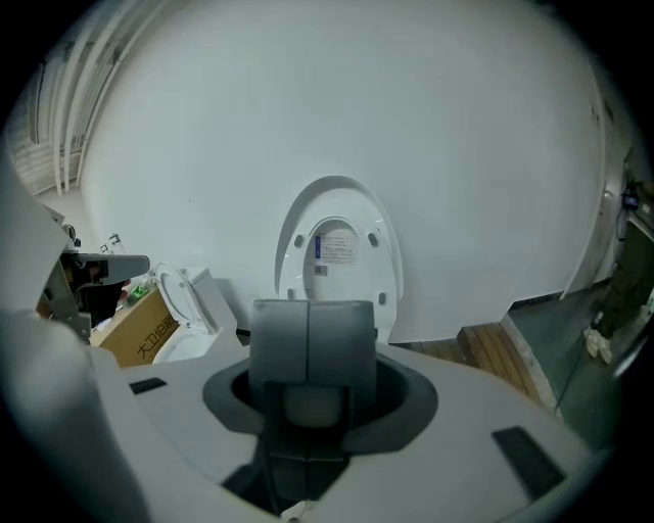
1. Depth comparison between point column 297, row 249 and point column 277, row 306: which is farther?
point column 297, row 249
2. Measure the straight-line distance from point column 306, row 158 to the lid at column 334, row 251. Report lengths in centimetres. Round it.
roughly 34 cm
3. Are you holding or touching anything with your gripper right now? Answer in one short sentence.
No, my gripper doesn't appear to be holding anything.
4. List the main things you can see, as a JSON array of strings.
["white wall", "toilet with raised lid and seat", "second white toilet", "cardboard box", "wooden step", "dark gripper"]
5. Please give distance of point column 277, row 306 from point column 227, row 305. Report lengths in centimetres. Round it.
roughly 93 cm
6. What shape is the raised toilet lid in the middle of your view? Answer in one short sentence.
It is a rounded oval.
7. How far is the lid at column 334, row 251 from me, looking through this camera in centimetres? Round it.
roughly 52 cm
